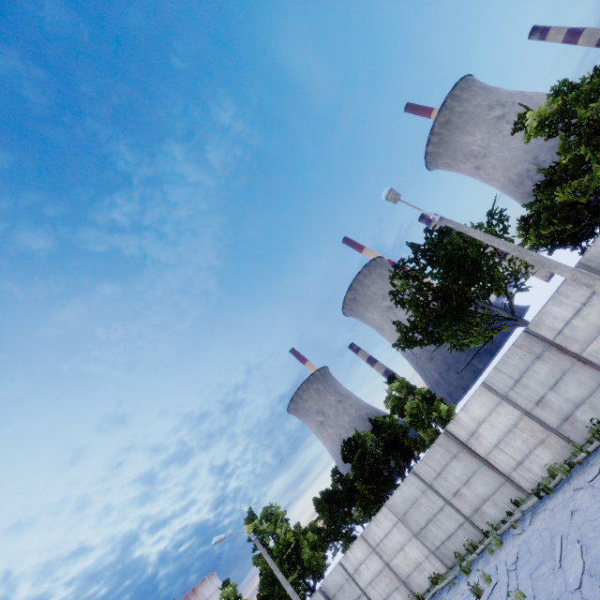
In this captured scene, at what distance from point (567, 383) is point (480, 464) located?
4997 millimetres

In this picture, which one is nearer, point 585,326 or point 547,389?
point 585,326

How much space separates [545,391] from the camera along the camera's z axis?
1179 cm

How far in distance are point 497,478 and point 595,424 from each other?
437 cm

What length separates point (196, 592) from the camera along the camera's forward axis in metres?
52.1

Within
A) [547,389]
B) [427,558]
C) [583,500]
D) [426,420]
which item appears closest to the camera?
[583,500]

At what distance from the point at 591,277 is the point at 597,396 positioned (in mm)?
4563

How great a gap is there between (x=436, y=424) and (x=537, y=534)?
9.54 meters

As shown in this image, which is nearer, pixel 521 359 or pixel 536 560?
pixel 536 560

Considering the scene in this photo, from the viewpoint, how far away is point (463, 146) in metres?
79.7

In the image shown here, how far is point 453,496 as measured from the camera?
14.0 meters

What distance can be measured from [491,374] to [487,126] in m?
86.2

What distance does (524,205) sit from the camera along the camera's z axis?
58.4ft

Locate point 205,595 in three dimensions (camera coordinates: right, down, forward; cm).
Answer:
(-1644, 5161, 5234)

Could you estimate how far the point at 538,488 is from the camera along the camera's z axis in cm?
1120

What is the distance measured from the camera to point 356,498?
67.7 feet

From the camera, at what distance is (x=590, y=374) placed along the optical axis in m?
11.0

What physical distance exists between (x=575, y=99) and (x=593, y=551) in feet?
49.7

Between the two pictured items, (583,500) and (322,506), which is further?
(322,506)

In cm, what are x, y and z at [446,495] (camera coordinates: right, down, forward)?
(694, 924, 1419)

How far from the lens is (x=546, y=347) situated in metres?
11.7

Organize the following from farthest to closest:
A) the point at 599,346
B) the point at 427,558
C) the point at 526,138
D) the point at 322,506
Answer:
the point at 322,506 > the point at 427,558 > the point at 526,138 > the point at 599,346

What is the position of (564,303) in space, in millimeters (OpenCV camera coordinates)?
(9911, 123, 11227)
